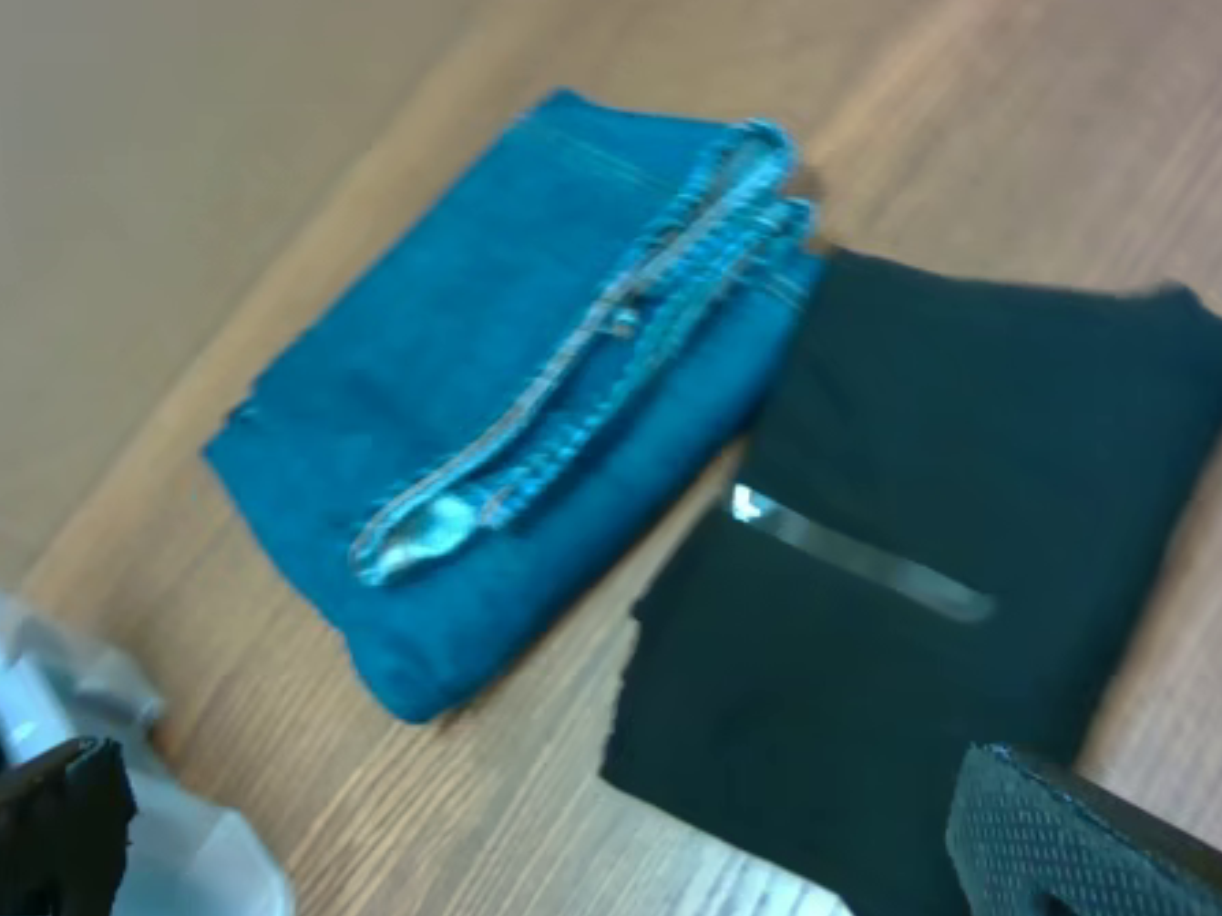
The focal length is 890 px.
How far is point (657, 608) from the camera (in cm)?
35.8
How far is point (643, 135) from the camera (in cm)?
49.4
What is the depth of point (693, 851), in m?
0.340
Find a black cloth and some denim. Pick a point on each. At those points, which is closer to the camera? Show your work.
Black cloth: pixel (993, 416), depth ~ 31.6 cm
Denim: pixel (452, 452), depth ~ 42.1 cm
Comparison: 31.6 < 42.1
Closer: black cloth
